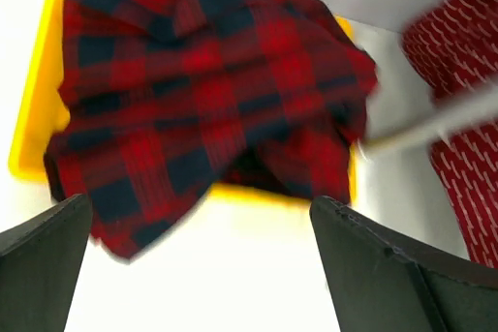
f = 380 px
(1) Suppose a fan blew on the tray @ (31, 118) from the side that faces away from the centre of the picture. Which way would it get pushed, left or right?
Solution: Right.
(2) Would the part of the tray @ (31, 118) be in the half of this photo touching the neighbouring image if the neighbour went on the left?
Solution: Yes.
